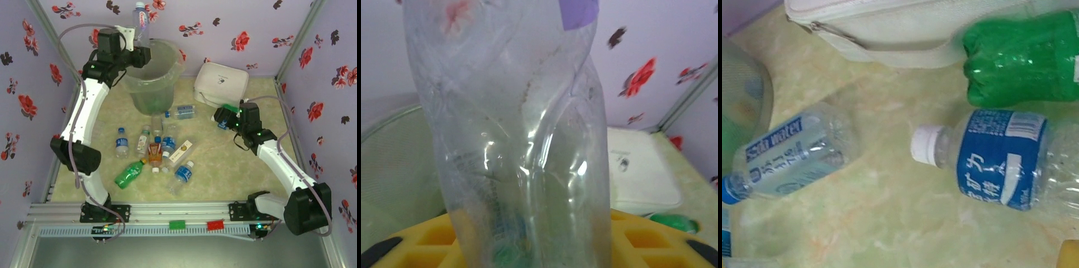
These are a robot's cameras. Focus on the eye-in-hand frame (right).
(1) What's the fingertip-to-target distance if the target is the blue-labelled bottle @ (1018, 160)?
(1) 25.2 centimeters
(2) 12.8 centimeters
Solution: (2)
